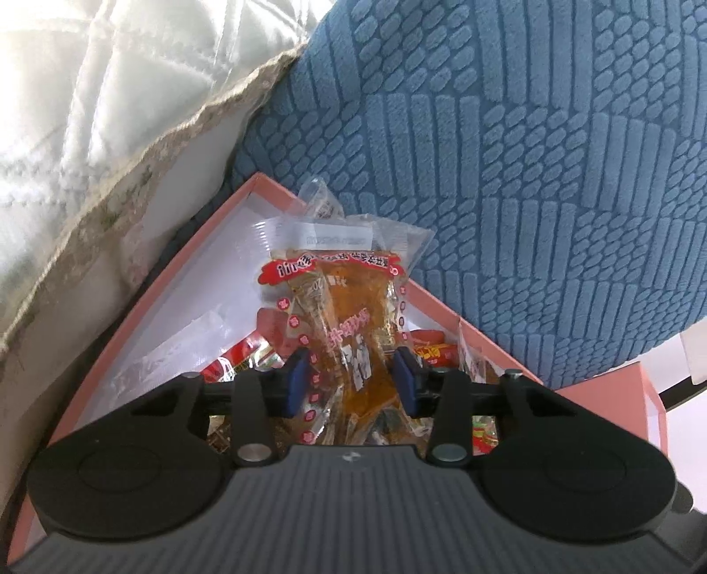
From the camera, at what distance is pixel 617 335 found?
0.21 metres

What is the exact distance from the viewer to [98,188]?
2.70 inches

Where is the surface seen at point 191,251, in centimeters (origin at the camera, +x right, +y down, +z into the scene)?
(-9.0, -1.7, 17.2)

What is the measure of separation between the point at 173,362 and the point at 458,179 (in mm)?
191

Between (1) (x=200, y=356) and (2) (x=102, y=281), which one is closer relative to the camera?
(2) (x=102, y=281)

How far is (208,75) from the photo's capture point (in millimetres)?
94

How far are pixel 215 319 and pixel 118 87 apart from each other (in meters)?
0.14

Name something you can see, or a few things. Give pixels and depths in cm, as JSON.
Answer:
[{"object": "blue textured cushion", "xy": [530, 155], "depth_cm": 15.8}, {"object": "pink box", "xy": [146, 305], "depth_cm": 14.7}]

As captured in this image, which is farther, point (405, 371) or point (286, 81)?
point (286, 81)

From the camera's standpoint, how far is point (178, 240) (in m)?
0.17

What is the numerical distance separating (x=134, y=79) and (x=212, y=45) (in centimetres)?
3.8

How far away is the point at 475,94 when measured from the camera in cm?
14.3

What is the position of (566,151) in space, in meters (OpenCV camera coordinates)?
(0.120, -0.073, 0.148)

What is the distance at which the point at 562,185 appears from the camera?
6.45 inches

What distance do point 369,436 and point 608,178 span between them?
19.2 cm

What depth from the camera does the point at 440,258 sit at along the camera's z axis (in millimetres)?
231

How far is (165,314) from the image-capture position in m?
0.16

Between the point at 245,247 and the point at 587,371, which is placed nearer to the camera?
the point at 245,247
